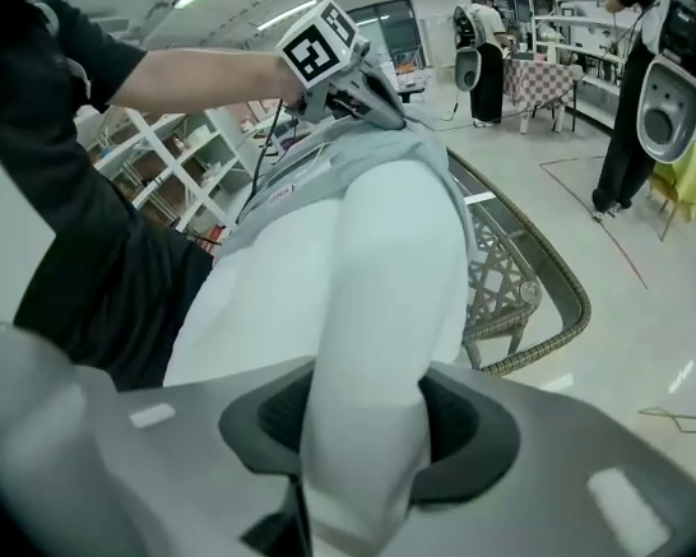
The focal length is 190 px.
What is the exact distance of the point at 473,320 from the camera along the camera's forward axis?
209 mm

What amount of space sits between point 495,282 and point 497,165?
167.8cm

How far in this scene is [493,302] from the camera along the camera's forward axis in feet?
0.68

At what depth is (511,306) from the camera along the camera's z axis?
7.56 inches

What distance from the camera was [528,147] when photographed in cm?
110.3

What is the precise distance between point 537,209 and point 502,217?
1.15 m

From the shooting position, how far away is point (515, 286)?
201mm

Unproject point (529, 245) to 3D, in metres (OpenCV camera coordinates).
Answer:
(0.270, -0.046, 0.212)

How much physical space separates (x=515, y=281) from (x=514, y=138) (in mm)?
2257

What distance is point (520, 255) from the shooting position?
0.22 m

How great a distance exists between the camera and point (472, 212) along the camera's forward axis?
0.29 m

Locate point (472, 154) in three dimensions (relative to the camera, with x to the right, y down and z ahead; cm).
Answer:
(111.3, -112.5, 133.3)

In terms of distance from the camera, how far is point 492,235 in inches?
9.86

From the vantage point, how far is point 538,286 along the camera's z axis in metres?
0.18

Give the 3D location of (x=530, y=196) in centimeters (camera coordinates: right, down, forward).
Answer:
(122.7, -54.2, 89.7)
